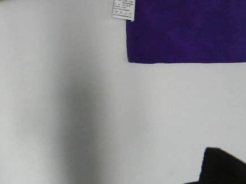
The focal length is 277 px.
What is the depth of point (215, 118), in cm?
37.1
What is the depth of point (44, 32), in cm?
34.8
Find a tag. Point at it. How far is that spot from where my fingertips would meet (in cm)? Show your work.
Where the fingertips would meet: pixel (89, 168), depth ~ 12.1 cm
Tag: pixel (124, 8), depth ~ 35.1 cm
Forward = object depth - fingertip depth = 35.1 - 12.1 = 23.0 cm
Right of the fingertips ~ 4.4 cm
Down from the fingertips ~ -14.2 cm
Total distance = sqrt(forward**2 + right**2 + down**2) = sqrt(23.0**2 + 4.4**2 + (-14.2)**2) = 27.4 cm
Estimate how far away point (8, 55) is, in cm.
34.1
